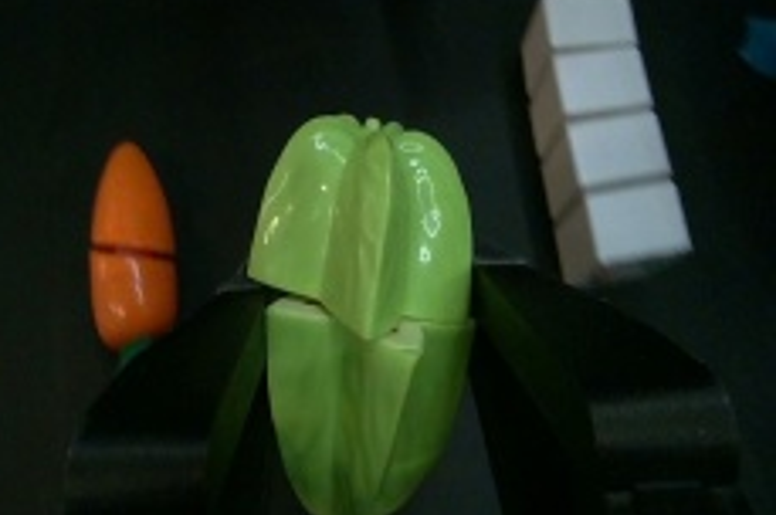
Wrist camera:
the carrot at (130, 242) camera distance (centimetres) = 21
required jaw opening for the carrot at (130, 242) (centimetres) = 3
